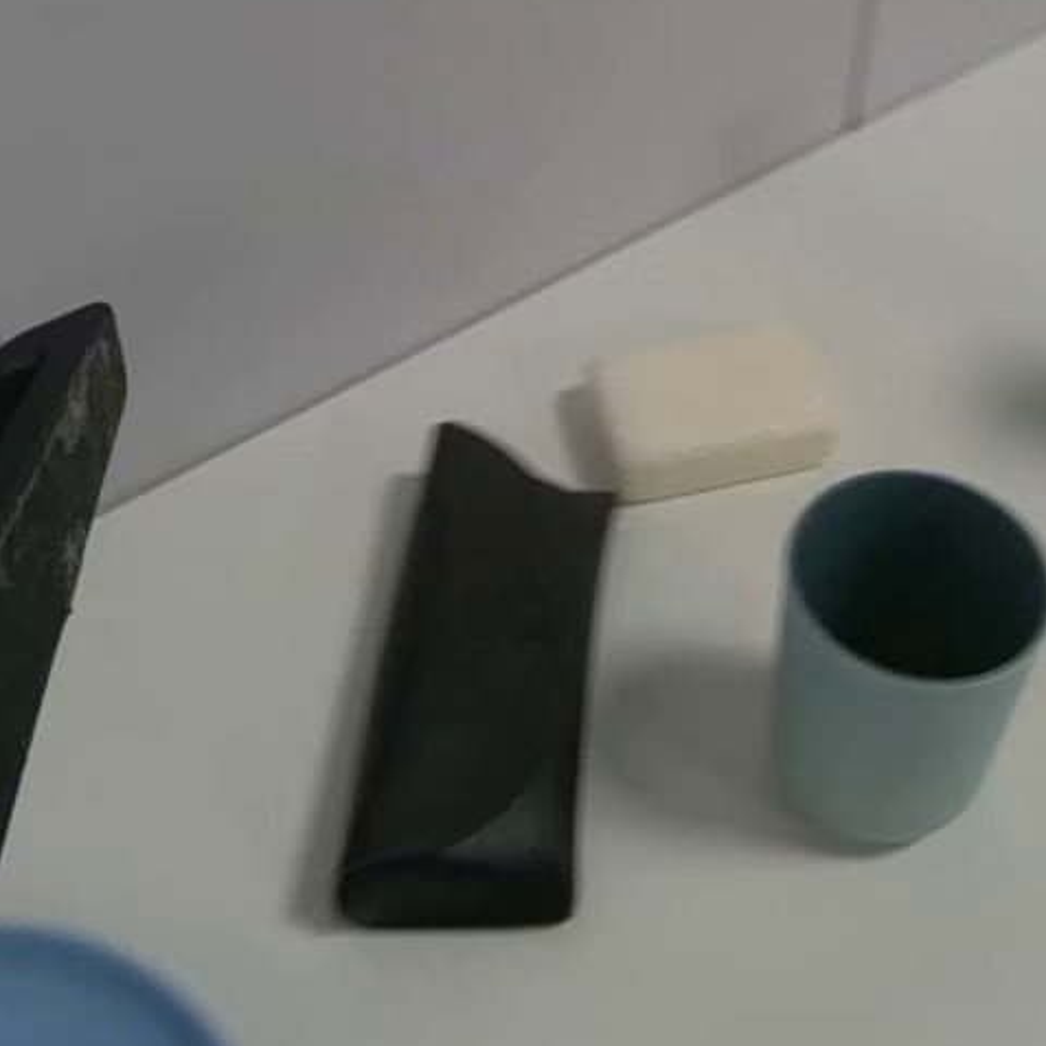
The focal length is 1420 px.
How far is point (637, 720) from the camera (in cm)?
47.7
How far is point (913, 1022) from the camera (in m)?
0.401
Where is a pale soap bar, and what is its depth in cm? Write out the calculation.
Position in the image: (713, 402)
Endpoints: (603, 435), (826, 388)
Size in pixels = √((826 - 603)² + (435 - 388)²) = 228 px
Actual size ≈ 8.7 cm
Distance from the camera = focal length · actual size / size in pixels = 1420 · 8.7 / 228 = 54.2 cm
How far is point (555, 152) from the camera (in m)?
0.586
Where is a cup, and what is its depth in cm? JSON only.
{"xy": [919, 577], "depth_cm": 41.4}
